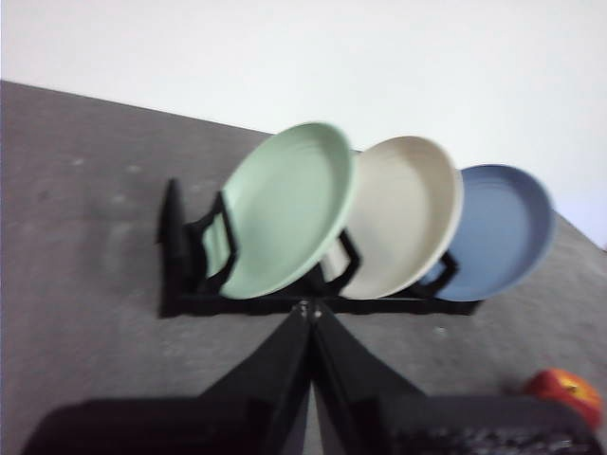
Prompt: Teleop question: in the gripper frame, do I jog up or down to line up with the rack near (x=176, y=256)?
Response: down

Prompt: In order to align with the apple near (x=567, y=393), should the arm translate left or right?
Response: right

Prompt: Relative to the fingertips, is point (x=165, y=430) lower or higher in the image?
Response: lower

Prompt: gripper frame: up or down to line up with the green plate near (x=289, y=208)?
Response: down

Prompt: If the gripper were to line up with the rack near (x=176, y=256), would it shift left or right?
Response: left

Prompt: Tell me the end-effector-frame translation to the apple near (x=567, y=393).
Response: right: 24.9 cm; down: 22.5 cm; forward: 22.1 cm

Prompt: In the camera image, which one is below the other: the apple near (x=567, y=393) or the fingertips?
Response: the apple near (x=567, y=393)

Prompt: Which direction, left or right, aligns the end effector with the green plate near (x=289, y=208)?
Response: left

